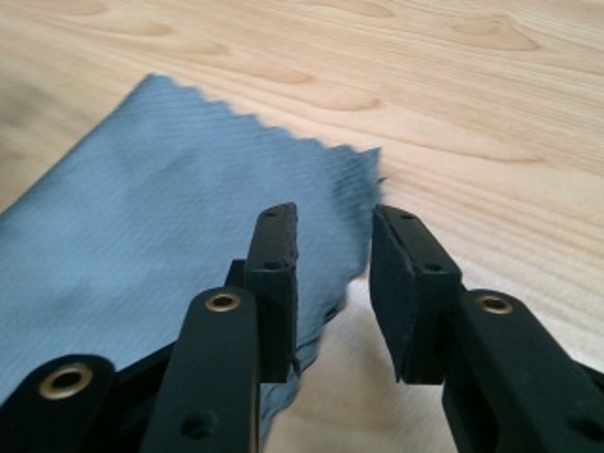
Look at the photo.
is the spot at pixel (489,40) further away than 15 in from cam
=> no
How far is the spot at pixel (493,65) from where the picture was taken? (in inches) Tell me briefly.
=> The z-distance from the camera to the spot at pixel (493,65) is 6.9 in.
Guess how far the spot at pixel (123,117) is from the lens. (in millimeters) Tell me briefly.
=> The spot at pixel (123,117) sits 178 mm from the camera.
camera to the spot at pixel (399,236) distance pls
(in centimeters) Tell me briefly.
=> Seen from the camera, the spot at pixel (399,236) lies at a depth of 8.0 cm.
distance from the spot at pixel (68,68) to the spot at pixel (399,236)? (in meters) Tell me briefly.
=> The distance from the spot at pixel (68,68) to the spot at pixel (399,236) is 0.197 m.
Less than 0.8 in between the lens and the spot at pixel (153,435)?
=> no
